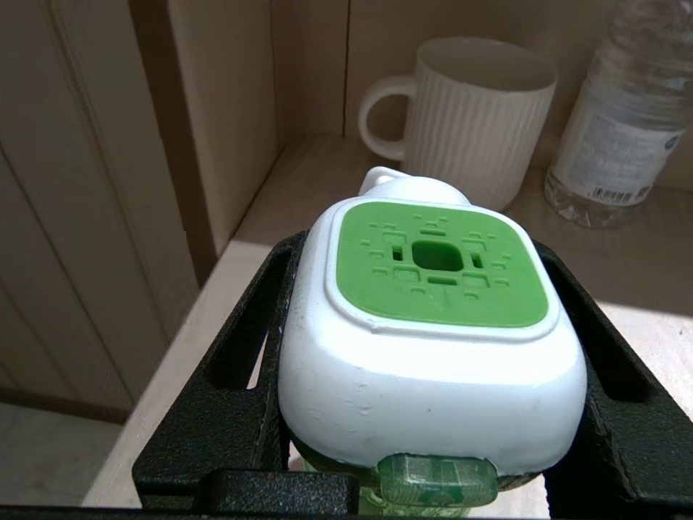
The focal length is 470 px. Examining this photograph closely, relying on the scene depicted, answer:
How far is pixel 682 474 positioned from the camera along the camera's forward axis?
60mm

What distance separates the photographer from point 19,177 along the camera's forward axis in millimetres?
590

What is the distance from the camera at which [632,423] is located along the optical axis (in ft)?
0.219

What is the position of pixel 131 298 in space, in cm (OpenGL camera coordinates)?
(-32.4, -5.8, -72.4)

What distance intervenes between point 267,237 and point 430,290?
24.3cm

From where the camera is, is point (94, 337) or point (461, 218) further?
point (94, 337)

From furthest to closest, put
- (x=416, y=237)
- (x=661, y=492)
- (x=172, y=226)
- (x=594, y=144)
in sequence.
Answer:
(x=172, y=226) → (x=594, y=144) → (x=416, y=237) → (x=661, y=492)

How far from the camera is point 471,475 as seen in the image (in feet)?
0.206

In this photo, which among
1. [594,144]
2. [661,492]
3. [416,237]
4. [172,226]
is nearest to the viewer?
[661,492]

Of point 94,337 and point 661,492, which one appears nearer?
point 661,492

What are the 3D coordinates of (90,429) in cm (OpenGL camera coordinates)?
(-54.8, -36.4, -102.9)

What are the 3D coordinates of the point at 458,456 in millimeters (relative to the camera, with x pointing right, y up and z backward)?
(16, -28, -65)

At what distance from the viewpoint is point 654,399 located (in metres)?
0.071

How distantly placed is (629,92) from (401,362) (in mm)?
284

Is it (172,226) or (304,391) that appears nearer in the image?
(304,391)

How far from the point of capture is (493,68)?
0.331 m

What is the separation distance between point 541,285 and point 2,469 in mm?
1215

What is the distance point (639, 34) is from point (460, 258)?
0.260 meters

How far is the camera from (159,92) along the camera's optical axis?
225 millimetres

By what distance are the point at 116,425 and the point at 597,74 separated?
1103 millimetres

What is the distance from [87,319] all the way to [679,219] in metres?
0.822

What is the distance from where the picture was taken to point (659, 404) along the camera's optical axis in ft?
0.230

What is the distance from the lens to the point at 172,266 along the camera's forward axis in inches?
25.60
